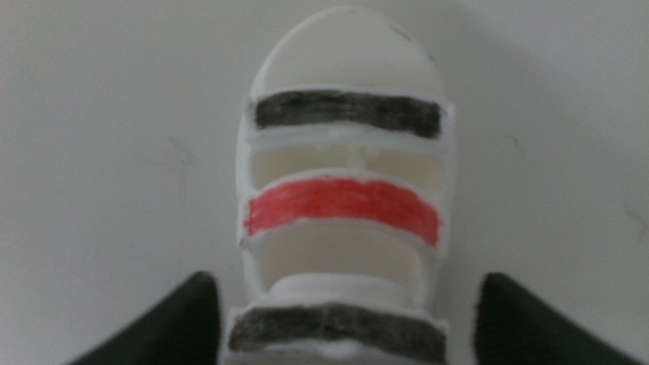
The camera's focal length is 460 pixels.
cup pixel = not visible
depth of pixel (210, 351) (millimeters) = 107
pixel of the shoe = (344, 204)
